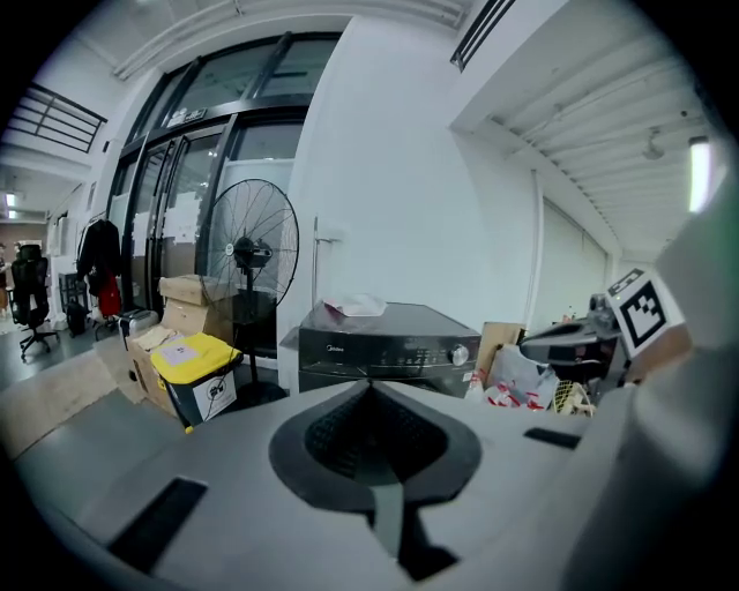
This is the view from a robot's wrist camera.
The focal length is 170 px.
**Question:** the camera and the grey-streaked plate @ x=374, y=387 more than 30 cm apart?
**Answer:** no grey-streaked plate in view

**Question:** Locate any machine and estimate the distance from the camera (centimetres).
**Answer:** x=387, y=345, 47.6 cm

